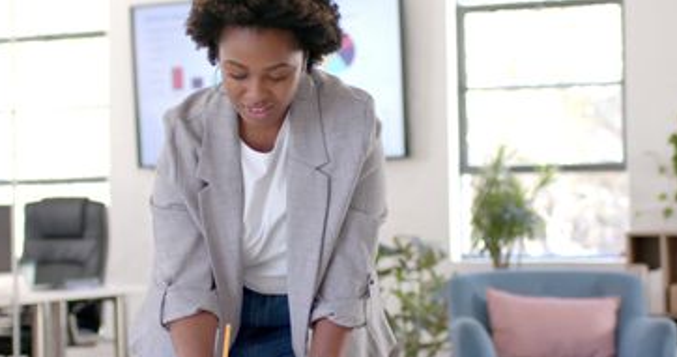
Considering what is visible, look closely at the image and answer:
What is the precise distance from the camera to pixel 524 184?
7589mm

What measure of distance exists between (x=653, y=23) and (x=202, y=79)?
2.53 meters

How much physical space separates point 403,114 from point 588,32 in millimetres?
1099

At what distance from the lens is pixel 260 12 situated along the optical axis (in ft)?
7.62

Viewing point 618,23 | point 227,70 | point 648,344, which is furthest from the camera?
point 618,23

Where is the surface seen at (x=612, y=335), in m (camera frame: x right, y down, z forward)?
(1.13, 0.65, 5.74)

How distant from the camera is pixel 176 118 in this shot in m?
2.53

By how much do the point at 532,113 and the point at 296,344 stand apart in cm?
541

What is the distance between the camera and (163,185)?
8.22 ft

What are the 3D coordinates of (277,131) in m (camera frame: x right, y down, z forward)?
(-0.11, -0.09, 2.50)

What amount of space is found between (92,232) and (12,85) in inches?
84.0

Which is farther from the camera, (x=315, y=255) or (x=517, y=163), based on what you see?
(x=517, y=163)

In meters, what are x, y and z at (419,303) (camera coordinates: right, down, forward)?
(0.40, 0.62, 6.80)

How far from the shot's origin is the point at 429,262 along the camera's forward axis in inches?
264

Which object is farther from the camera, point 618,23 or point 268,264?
point 618,23

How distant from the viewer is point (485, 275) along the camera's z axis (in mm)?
6081

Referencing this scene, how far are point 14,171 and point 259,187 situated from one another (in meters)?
2.13

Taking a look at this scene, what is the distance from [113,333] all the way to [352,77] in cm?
193

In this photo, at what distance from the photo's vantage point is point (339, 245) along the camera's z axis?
2.47 meters

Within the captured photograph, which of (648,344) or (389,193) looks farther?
(389,193)

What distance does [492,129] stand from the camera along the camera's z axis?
7698mm

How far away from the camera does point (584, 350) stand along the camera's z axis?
5.68 m

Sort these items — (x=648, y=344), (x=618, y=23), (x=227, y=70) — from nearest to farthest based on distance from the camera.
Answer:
(x=227, y=70) < (x=648, y=344) < (x=618, y=23)
